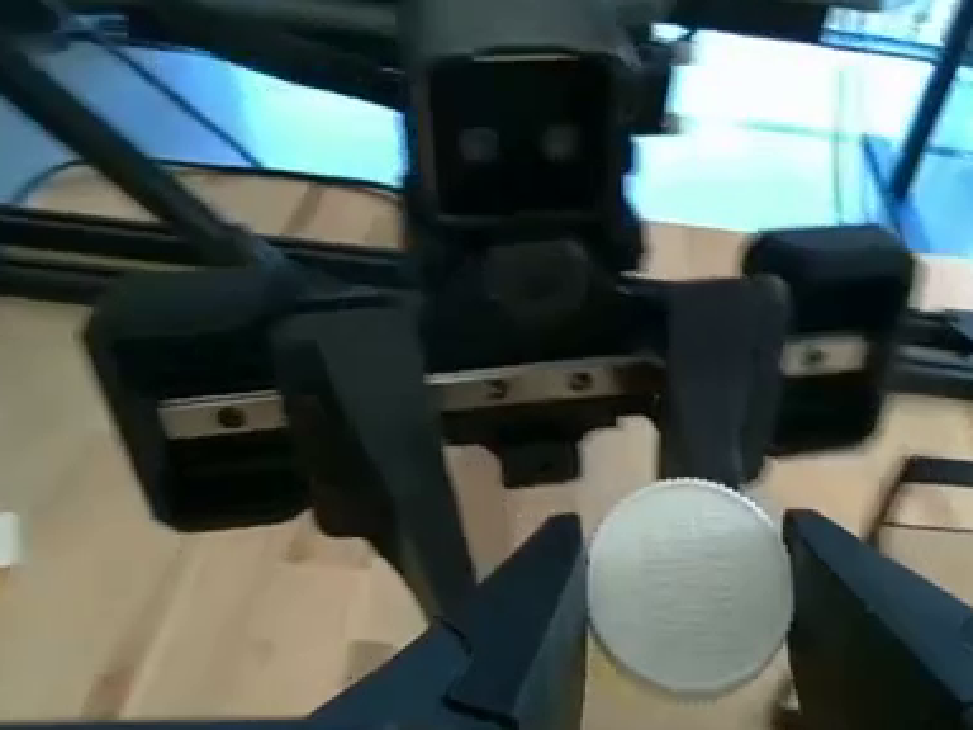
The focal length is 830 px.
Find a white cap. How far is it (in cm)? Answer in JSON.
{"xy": [687, 553], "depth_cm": 9.7}
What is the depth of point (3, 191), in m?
0.58
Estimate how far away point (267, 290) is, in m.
0.18
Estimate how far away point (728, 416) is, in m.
0.18
